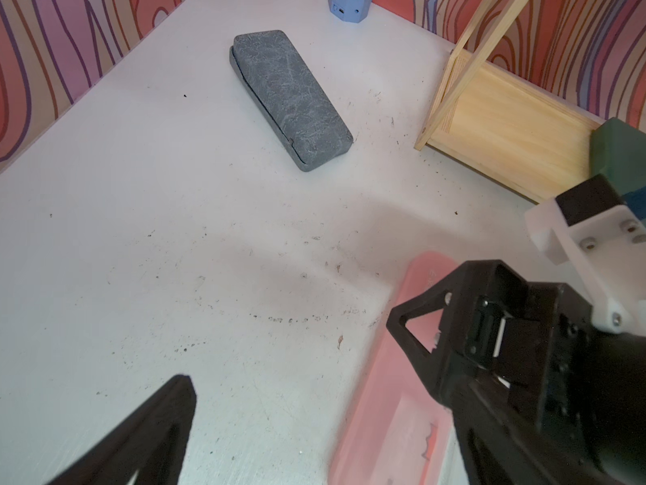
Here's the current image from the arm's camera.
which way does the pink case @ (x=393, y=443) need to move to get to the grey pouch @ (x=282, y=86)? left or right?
Left.

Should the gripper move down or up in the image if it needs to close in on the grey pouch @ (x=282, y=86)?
Up.

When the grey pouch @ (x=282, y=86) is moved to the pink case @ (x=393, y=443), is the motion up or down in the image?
Down.

